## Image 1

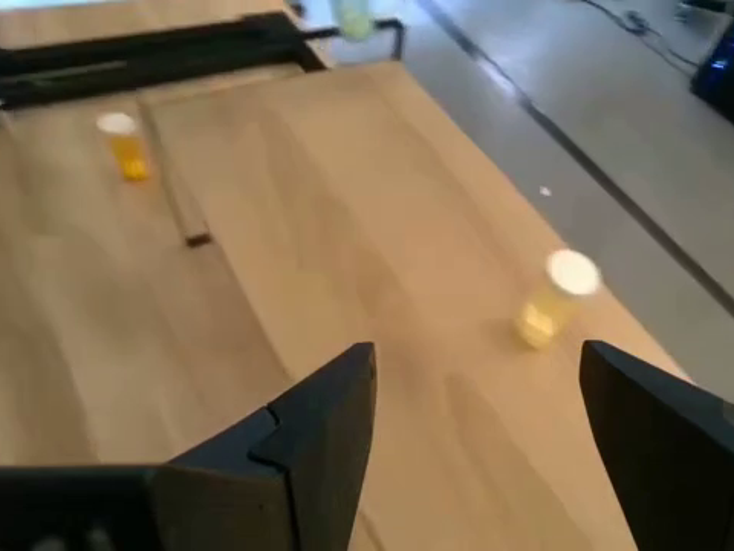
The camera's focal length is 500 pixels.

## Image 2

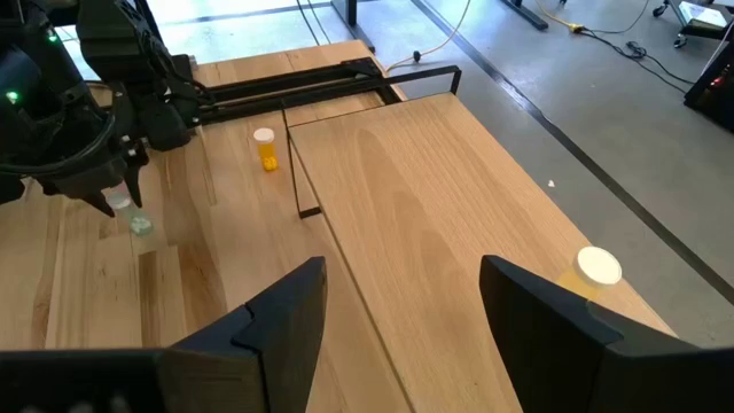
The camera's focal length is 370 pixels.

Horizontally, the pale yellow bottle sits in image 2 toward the right.
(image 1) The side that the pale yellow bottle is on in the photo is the right.
